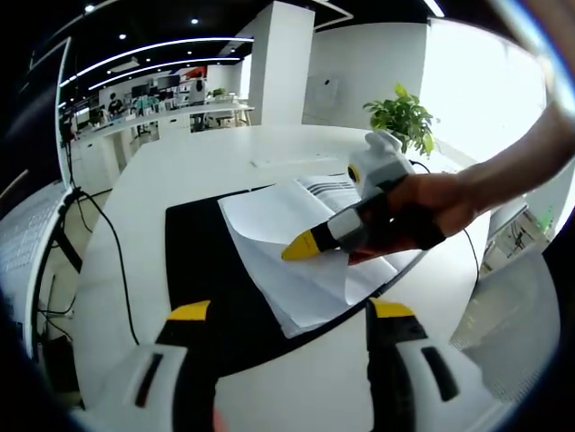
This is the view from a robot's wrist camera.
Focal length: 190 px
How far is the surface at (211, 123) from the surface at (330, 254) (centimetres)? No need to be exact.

445cm

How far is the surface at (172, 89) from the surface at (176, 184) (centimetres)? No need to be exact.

499cm

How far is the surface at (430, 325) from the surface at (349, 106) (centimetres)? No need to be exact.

321cm

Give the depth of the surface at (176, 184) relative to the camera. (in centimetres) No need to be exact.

41cm

